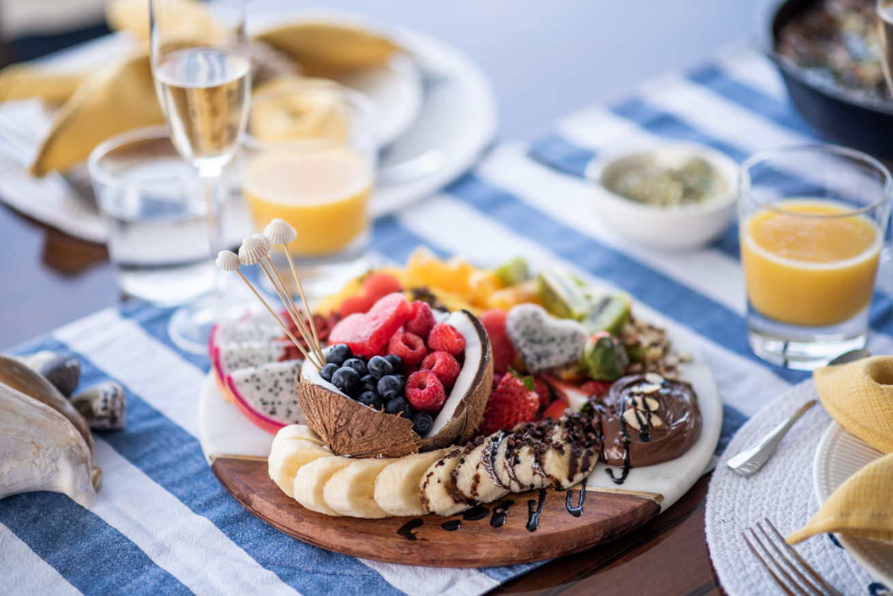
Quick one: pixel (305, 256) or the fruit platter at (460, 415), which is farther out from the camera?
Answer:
Pixel (305, 256).
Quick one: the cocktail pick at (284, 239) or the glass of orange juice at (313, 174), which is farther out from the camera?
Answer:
The glass of orange juice.
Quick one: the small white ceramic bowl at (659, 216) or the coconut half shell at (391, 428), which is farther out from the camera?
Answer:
The small white ceramic bowl.
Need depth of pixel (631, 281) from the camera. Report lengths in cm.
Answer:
100.2 cm.
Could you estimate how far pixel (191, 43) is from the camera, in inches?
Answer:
34.3 in.
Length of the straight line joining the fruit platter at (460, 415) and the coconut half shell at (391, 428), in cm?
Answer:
4.3 cm.
